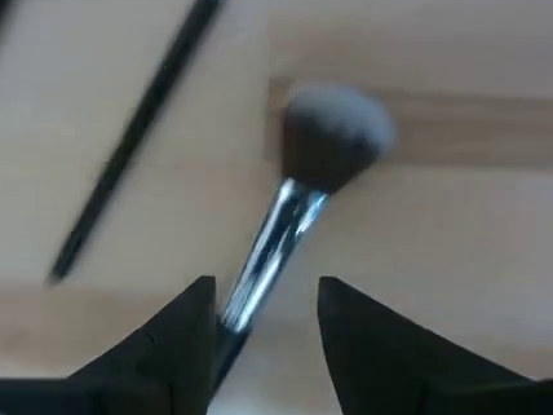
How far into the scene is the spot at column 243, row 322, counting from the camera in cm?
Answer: 14.1
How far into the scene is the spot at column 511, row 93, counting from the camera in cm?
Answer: 12.1
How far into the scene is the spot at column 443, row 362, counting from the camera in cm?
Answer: 6.6
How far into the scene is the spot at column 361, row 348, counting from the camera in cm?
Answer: 8.1
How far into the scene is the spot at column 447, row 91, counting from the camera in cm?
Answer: 12.2
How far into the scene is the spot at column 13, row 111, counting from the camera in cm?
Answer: 13.2
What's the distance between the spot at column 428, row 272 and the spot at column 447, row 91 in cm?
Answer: 5.5
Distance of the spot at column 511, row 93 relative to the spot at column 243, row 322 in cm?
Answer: 10.3
